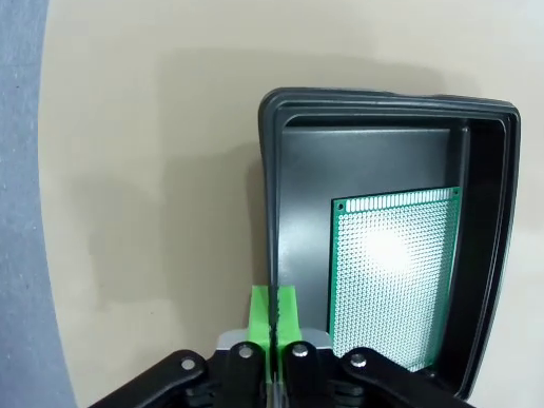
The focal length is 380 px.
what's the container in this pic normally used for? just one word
storage
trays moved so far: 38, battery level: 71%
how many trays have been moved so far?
38 trays have been moved so far.
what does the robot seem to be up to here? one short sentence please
it seems to be gripping the side wall of a black tray, maybe to move it.
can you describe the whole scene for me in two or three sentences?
a black tray sits on a beige surface with a green perforated circuit board inside it, and a bright glare shows on the board. a black gripper with bright green fingertips is at the tray's left edge. there's a shadow on the surface to the left, and a bluish-grey area along the far left side.
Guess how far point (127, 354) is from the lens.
163 millimetres
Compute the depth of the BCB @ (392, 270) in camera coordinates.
176 millimetres
